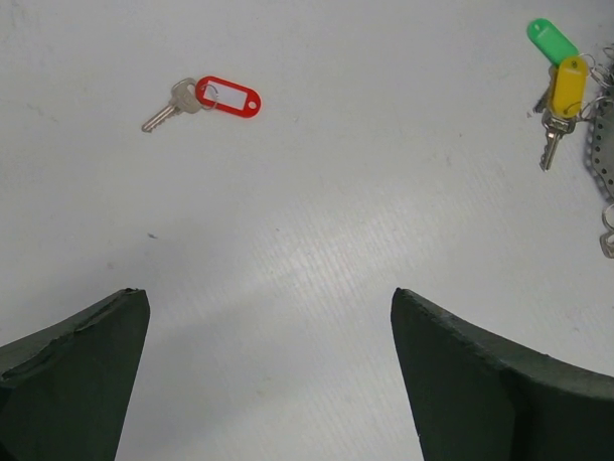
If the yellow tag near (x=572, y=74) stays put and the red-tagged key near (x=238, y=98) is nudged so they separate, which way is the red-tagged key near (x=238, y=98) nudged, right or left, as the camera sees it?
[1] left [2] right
[1] left
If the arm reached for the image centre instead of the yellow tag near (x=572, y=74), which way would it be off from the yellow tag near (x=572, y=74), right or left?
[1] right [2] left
[2] left
